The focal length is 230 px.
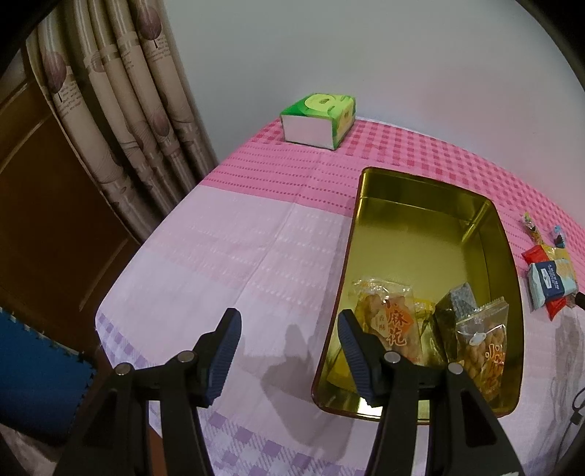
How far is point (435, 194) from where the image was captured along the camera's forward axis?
21.9 cm

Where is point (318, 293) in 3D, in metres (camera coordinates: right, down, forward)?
(0.028, 0.038, 0.205)

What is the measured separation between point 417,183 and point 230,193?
246mm

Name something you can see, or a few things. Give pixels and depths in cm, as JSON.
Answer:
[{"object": "green tissue box", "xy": [318, 121], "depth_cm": 30.6}, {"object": "dark patterned packet", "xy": [457, 311], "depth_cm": 13.9}]

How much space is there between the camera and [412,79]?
28.8 centimetres

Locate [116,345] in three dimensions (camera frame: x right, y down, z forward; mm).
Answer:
(-200, 108, 188)

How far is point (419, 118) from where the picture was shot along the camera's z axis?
0.343 meters

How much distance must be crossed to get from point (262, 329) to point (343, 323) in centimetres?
10.3

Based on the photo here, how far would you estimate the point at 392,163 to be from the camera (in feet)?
1.002

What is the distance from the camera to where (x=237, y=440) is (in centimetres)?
13.2

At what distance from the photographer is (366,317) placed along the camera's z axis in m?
0.153

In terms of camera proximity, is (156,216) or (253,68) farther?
(156,216)

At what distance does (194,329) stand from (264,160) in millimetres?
274

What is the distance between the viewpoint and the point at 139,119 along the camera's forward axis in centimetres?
47.3

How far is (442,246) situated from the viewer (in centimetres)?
21.2

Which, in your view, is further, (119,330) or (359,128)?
(359,128)

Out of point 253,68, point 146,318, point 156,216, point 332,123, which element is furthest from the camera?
point 156,216

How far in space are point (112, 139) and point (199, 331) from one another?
0.632m
